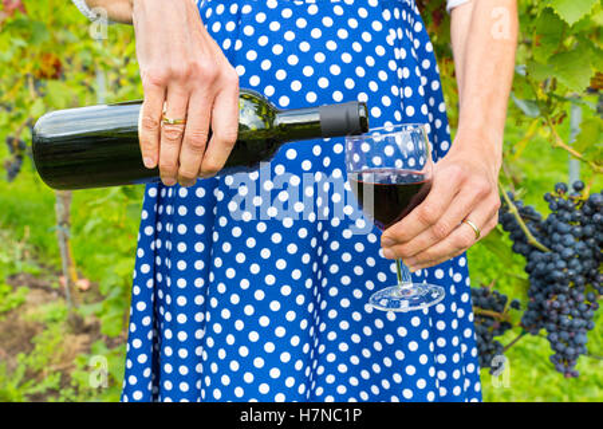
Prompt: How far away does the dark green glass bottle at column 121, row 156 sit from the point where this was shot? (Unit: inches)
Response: 30.8 inches.

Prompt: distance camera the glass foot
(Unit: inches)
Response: 31.9 inches.

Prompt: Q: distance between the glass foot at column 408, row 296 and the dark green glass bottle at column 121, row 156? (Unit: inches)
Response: 11.1 inches.

